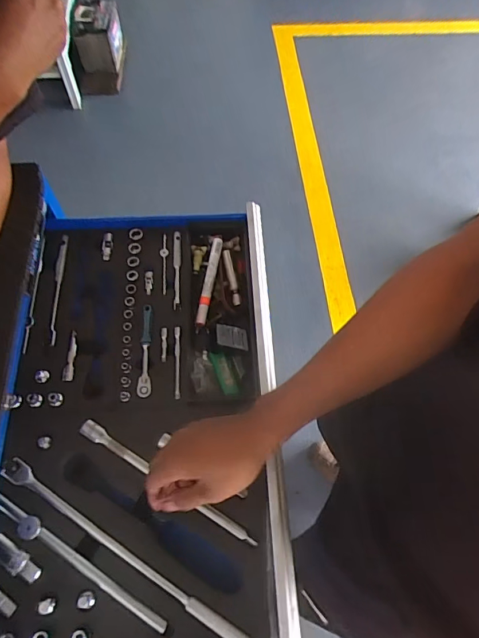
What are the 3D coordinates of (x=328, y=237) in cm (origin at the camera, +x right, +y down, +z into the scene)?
(38.6, -35.4, 184.8)

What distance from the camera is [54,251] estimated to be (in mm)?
661

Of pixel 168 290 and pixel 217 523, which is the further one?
pixel 168 290

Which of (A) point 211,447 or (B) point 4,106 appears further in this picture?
(B) point 4,106

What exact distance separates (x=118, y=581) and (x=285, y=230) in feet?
6.259

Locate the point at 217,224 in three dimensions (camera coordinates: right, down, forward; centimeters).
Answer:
(-3.4, -14.6, 65.9)

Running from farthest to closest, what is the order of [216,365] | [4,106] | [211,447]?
[216,365]
[4,106]
[211,447]

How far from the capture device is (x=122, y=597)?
1.505 feet

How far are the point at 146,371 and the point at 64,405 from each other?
0.366 ft

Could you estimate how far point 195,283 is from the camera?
25.42 inches

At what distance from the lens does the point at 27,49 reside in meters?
0.471

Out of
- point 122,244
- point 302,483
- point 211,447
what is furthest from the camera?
point 302,483

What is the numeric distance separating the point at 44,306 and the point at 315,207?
146.2 centimetres

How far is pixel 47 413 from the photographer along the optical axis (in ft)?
1.776

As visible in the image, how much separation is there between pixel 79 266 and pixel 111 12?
1.968 meters

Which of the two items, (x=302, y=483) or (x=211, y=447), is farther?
(x=302, y=483)

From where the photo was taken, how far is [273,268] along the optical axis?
2220 mm

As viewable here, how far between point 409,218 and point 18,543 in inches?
74.98

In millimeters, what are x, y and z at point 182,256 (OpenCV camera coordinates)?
(-87, -95, 649)

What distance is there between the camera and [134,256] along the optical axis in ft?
2.085

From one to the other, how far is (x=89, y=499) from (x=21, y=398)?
0.513 feet

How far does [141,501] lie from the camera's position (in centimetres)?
50.3

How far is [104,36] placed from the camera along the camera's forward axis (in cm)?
188.3
